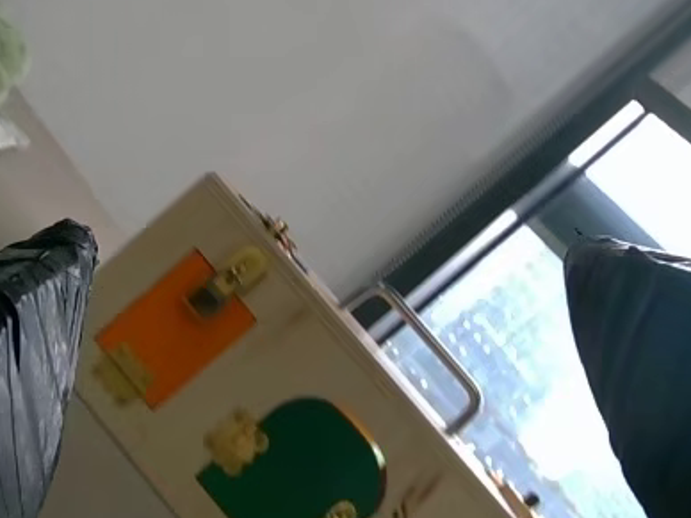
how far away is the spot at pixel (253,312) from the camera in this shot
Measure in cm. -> 33.7cm.
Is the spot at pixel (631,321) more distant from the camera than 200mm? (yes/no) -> No.
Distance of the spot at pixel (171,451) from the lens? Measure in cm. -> 33.0cm.
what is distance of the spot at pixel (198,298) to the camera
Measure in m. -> 0.335m.
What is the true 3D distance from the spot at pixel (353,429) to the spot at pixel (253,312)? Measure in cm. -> 7.1cm.
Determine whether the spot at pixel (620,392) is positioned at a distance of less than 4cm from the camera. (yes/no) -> No.
